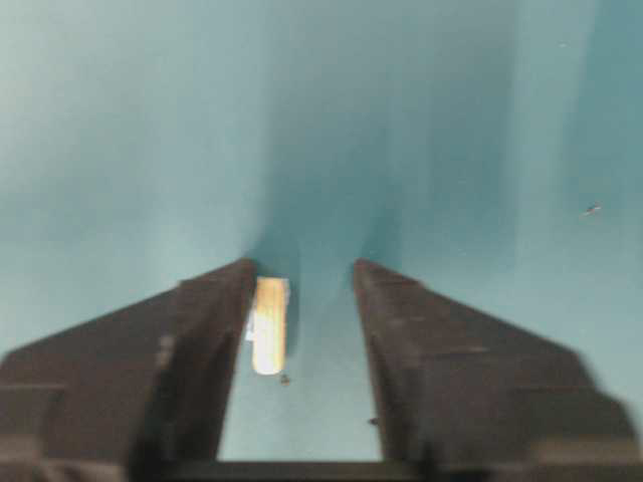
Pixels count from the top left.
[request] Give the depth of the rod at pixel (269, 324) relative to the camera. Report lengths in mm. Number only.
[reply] 153
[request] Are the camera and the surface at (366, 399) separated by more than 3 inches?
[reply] Yes
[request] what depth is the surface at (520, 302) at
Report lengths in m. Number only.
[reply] 0.158
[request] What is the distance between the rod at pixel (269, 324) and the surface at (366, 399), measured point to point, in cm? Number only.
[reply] 3.2
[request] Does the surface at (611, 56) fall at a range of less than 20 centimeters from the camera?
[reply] Yes
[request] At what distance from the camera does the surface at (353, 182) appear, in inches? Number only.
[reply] 6.0
